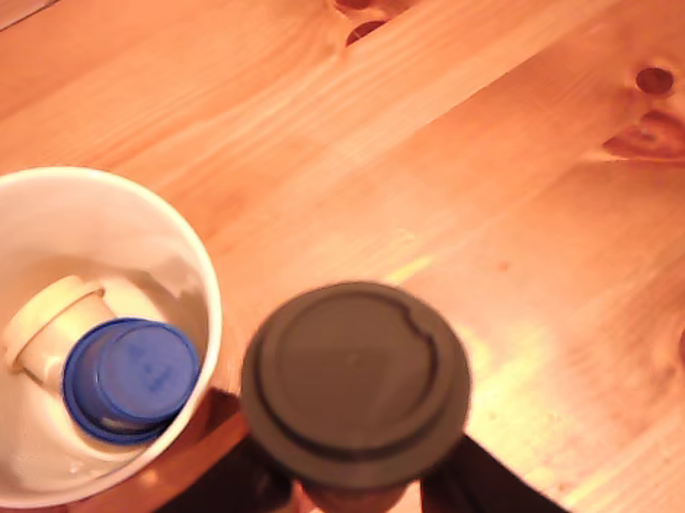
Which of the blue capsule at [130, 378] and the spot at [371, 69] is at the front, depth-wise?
blue capsule at [130, 378]
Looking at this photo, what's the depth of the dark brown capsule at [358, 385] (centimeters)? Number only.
8.5
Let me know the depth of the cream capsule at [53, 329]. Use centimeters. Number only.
18.9
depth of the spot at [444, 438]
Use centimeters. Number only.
8.3
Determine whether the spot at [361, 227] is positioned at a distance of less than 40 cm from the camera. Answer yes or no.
yes
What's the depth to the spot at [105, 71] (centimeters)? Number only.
26.1
